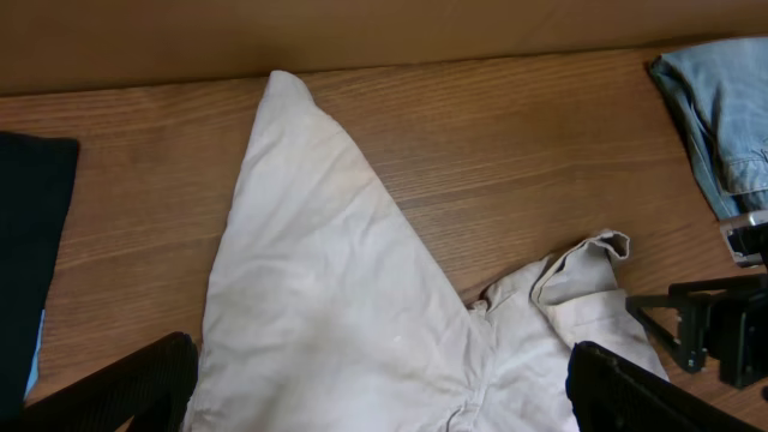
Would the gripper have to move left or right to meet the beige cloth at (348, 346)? left
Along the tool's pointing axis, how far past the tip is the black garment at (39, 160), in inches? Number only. 10.3
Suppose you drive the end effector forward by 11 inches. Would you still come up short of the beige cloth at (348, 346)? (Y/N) N
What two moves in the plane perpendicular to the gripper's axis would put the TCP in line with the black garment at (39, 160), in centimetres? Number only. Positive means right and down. [-31.2, 3.5]
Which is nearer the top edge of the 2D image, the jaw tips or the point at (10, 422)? the jaw tips
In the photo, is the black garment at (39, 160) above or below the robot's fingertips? above
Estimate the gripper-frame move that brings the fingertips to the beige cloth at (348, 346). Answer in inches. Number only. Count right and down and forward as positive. [-1.4, 8.1, 8.4]
